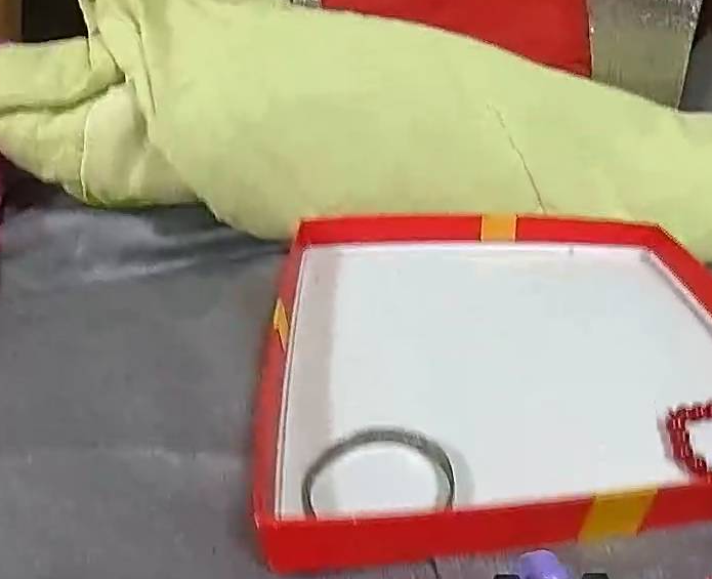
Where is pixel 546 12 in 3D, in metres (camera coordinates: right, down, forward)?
(0.262, -0.447, 0.895)

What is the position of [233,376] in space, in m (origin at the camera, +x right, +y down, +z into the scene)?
(-0.067, 0.044, 0.335)

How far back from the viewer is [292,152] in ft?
1.42

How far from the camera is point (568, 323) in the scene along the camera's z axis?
0.35m

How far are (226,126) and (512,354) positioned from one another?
0.25m

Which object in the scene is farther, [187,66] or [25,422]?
[187,66]

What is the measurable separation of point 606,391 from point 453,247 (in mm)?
180

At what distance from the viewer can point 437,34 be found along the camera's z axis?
0.48m

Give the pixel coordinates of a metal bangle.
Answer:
(380, 471)

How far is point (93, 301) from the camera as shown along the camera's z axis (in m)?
0.44

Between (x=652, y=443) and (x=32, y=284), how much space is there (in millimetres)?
478

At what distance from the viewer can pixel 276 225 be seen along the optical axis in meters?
0.46

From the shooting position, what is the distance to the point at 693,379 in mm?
301

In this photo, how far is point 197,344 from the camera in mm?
368

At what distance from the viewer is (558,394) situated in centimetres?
29.7

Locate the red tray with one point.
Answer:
(614, 514)

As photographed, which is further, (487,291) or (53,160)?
(53,160)

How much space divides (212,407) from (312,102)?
0.735ft

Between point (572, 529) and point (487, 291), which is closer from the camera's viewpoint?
point (572, 529)

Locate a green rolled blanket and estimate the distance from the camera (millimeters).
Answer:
(440, 128), 438 millimeters
